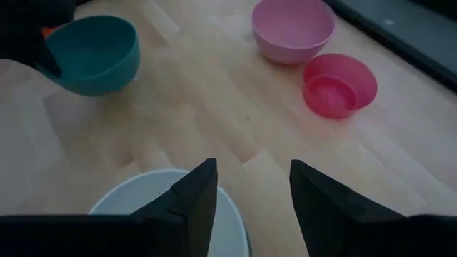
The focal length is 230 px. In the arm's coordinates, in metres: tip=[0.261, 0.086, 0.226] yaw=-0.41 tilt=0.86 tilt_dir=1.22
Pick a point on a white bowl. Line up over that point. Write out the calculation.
White bowl: pixel (141, 188)
Spot straight below the gripper: (249, 227)
Offset right in the image ≈ -0.121 m
Offset up in the image ≈ 0.031 m
Image right, in the arm's axes = (cos(yaw), sin(yaw)) = (cos(-0.41), sin(-0.41)) = (0.917, -0.399)
Image up, in the arm's axes = (-sin(yaw), cos(yaw)) = (0.399, 0.917)
Move = offset right × image right + offset up × image up = -0.121 × (0.917, -0.399) + 0.031 × (0.399, 0.917) = (-0.099, 0.077) m
Goal = tip + move = (0.261, 0.086) + (-0.099, 0.077) = (0.162, 0.163) m
Length of the move = √((-0.099)² + 0.077²) = 0.125 m
Lined up before the move (within 0.02 m)? 0.125 ≥ 0.02, so no
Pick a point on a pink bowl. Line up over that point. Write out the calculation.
Pink bowl: pixel (293, 22)
Spot straight below the gripper: (249, 227)
Offset right in the image ≈ 0.099 m
Offset up in the image ≈ 0.377 m
Image right, in the arm's axes = (cos(yaw), sin(yaw)) = (cos(-0.41), sin(-0.41)) = (0.917, -0.399)
Image up, in the arm's axes = (-sin(yaw), cos(yaw)) = (0.399, 0.917)
Move = offset right × image right + offset up × image up = 0.099 × (0.917, -0.399) + 0.377 × (0.399, 0.917) = (0.241, 0.306) m
Goal = tip + move = (0.261, 0.086) + (0.241, 0.306) = (0.502, 0.392) m
Length of the move = √(0.241² + 0.306²) = 0.390 m
Lined up before the move (within 0.02 m)? 0.390 ≥ 0.02, so no
